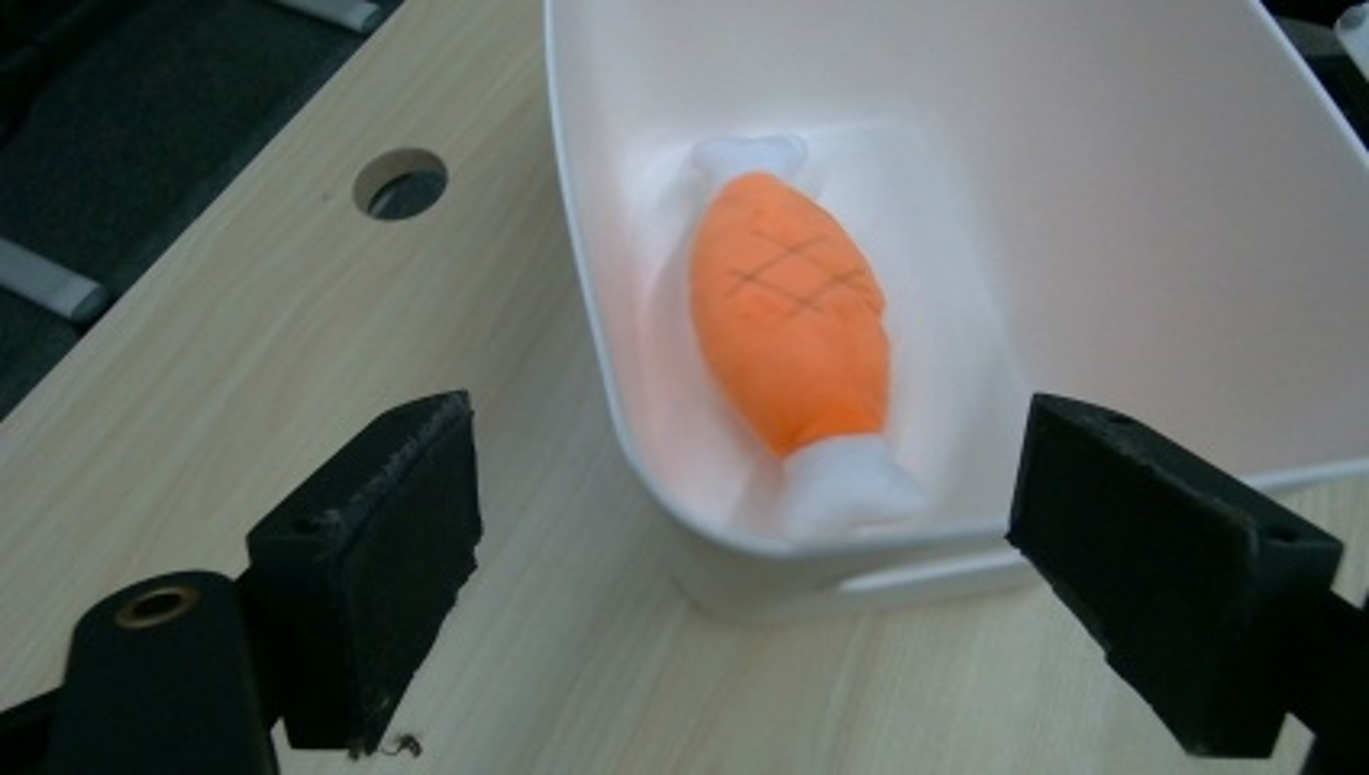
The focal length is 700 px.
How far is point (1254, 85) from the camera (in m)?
0.21
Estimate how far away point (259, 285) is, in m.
0.34
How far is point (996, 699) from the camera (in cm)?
25.2
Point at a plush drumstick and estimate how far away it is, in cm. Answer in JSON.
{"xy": [786, 298], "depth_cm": 26.4}
